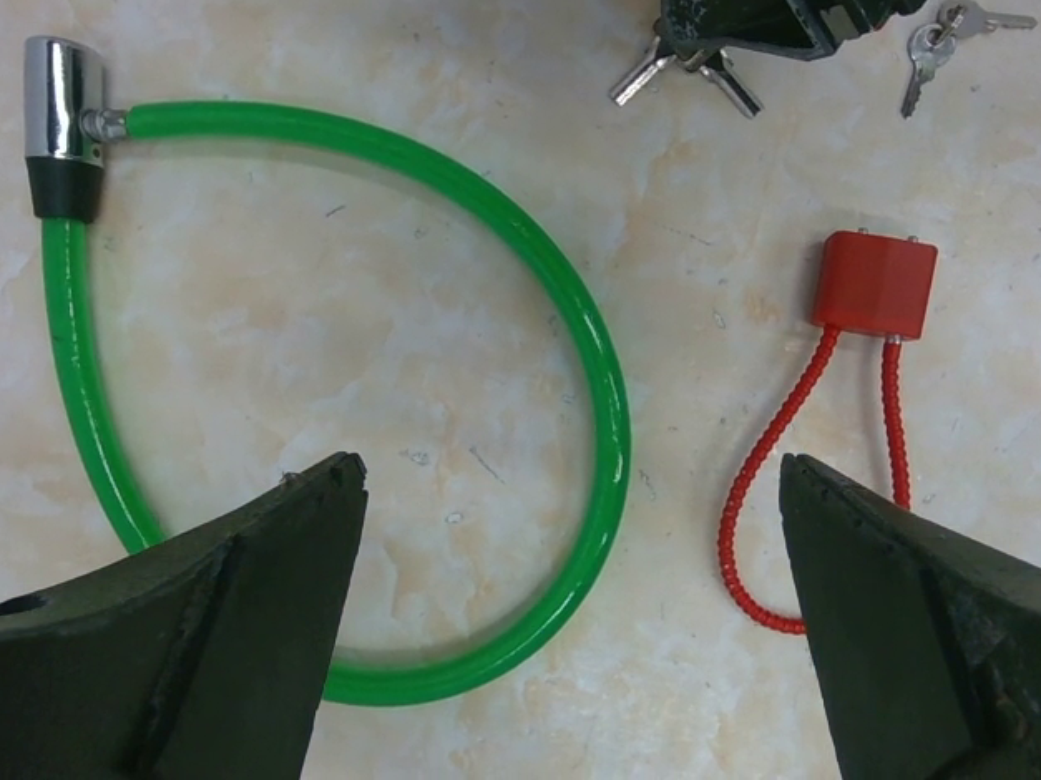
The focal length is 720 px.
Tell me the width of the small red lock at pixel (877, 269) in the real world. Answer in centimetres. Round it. 3 centimetres or so.
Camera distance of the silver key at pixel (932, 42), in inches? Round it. Estimated at 10 inches.
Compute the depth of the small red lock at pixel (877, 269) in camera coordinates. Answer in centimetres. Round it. 23 centimetres.
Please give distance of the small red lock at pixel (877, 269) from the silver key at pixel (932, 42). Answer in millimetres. Around 86 millimetres, point to point.
